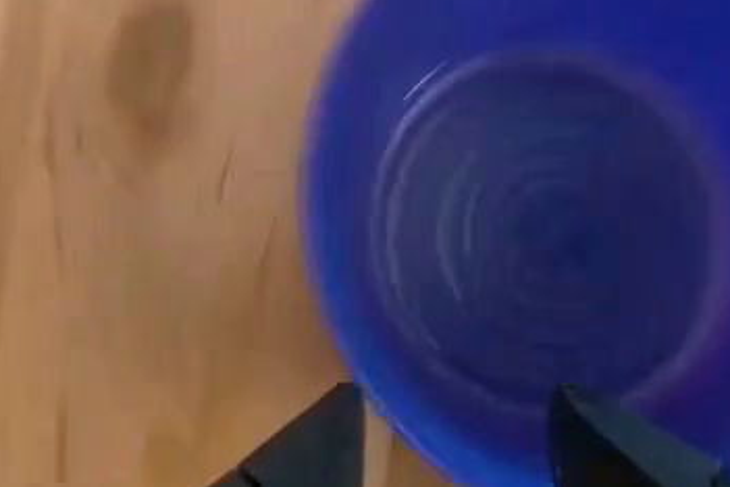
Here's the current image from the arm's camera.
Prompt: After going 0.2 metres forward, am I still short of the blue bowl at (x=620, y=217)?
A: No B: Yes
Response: A

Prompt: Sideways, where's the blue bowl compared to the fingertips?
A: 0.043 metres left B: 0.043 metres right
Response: B

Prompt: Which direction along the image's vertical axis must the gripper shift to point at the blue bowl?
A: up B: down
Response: A

